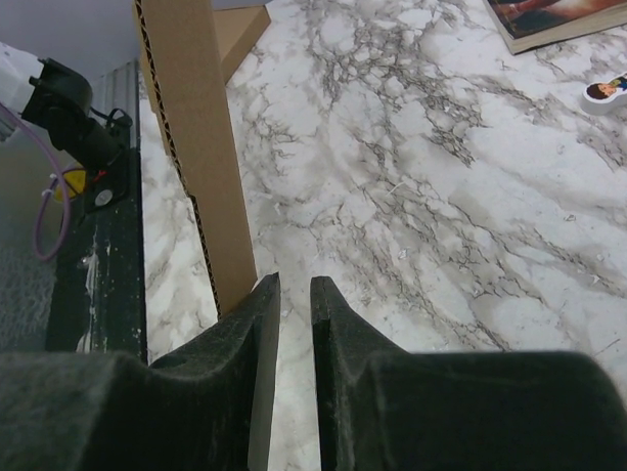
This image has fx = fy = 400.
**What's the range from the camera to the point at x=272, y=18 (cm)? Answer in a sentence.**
The distance from the camera to the point at x=272, y=18 is 70.8 cm.

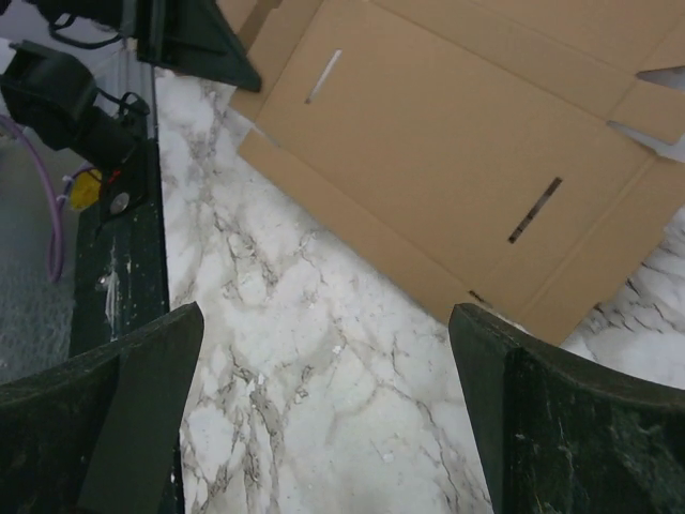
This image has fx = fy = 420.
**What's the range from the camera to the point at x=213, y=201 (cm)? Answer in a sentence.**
The distance from the camera to the point at x=213, y=201 is 44.5 cm.

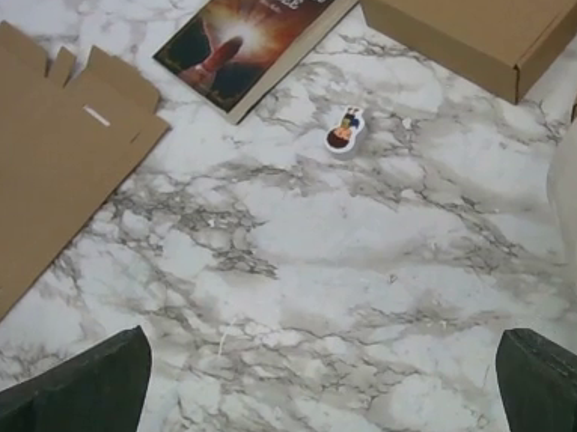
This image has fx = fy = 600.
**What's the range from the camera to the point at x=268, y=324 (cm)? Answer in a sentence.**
The distance from the camera to the point at x=268, y=324 is 51.1 cm.

